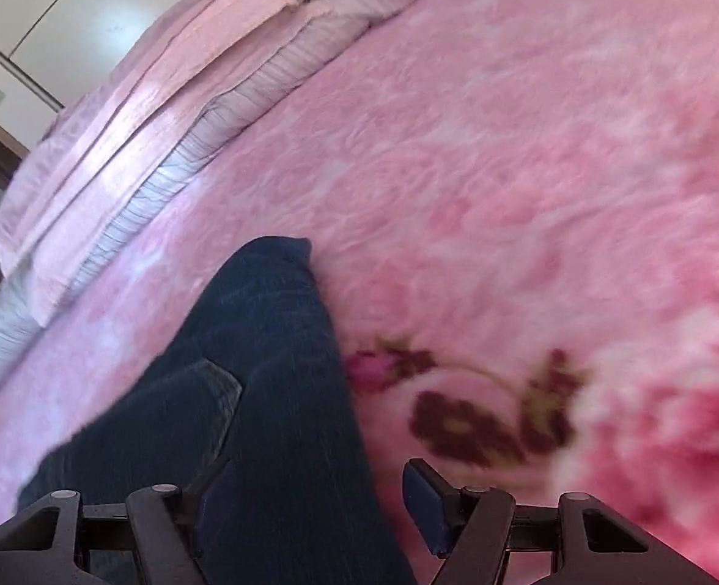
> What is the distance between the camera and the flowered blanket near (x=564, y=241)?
Roughly 21.9 centimetres.
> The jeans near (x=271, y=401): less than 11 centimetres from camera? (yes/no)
no
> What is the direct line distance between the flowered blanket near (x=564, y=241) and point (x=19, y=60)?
Approximately 244.8 centimetres.
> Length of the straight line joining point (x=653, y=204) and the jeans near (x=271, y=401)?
Approximately 21.7 centimetres.
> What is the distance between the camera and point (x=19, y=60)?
Maybe 154.0 centimetres.
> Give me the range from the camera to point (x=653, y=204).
19.8 centimetres or so.
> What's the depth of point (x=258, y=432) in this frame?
Looks like 19.3 centimetres.
